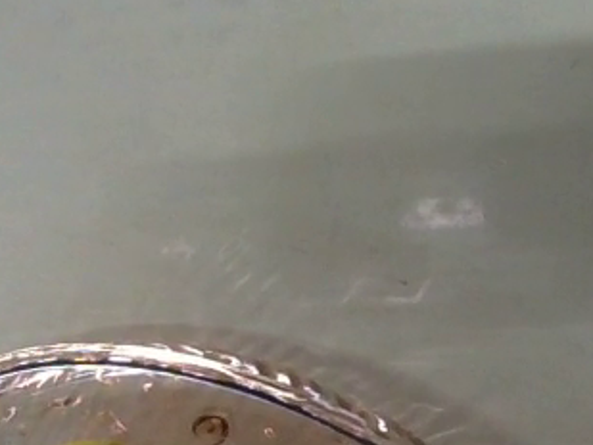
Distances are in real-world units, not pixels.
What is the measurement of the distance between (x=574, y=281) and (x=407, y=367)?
0.088 ft

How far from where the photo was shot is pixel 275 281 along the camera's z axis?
0.10m

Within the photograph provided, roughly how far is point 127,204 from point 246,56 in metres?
0.03

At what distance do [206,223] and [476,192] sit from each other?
1.46 inches

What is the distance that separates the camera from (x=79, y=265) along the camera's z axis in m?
0.12

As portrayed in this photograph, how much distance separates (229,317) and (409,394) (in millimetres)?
28

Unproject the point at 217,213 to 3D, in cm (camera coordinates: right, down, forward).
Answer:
(-1.0, -0.1, 10.3)

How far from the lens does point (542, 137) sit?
8.3 cm

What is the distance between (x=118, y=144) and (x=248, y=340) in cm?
3.3

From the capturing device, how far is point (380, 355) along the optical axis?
10.5cm

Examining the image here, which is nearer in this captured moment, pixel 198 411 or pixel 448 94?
pixel 448 94

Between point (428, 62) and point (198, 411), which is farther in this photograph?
point (198, 411)

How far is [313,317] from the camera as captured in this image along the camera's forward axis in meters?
0.11

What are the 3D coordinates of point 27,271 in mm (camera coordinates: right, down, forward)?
(-41, 7, 120)

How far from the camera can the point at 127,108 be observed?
0.10 meters

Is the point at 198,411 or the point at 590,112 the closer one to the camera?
the point at 590,112

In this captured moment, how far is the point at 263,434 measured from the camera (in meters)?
0.11

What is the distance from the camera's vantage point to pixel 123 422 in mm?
111

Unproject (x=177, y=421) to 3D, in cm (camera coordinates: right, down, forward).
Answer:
(-1.7, 2.8, 10.9)

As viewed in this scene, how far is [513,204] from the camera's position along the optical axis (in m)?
0.09
